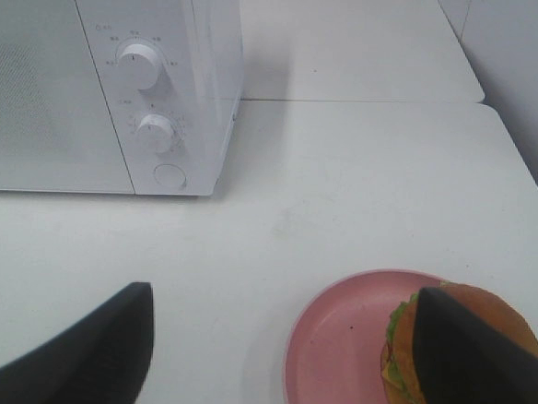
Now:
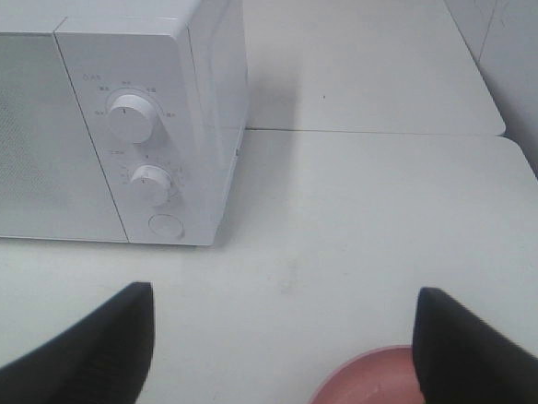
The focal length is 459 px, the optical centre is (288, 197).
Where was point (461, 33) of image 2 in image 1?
[445, 14]
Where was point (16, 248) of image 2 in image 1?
[29, 201]
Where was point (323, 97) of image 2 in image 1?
[314, 71]
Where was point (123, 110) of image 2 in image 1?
[132, 56]
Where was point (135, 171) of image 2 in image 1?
[142, 119]
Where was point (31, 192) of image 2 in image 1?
[46, 143]
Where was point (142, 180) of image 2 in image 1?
[148, 126]
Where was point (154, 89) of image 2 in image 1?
[159, 39]
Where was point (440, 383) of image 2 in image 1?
on the gripper
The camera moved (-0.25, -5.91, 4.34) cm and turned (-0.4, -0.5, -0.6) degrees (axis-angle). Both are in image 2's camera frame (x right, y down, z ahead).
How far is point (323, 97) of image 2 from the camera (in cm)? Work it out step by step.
In image 1: (314, 71)
Lens distortion: small
Without the rotation = (314, 71) rotated by (0.4, 0.5, 0.6) degrees = (319, 68)
Parallax in y = 68 - 97 = -29 px
Pixels from centre = 68 - 197 = -129 px
Depth = (focal length * move down - pixels from centre * move ahead) / parallax = (459 * (-5.91) - (-129) * 4.34) / (-29) = (-2712.69 - (-559.86)) / (-29) = -2152.83 / (-29) = 74.2 cm
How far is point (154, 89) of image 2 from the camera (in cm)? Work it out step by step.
In image 1: (159, 39)
Lens distortion: small
Without the rotation = (159, 39) rotated by (0.4, 0.5, 0.6) degrees = (165, 34)
Parallax in y = 34 - 89 = -55 px
Pixels from centre = 34 - 197 = -163 px
Depth = (focal length * move down - pixels from centre * move ahead) / parallax = (459 * (-5.91) - (-163) * 4.34) / (-55) = (-2712.69 - (-707.42)) / (-55) = -2005.27 / (-55) = 36.5 cm
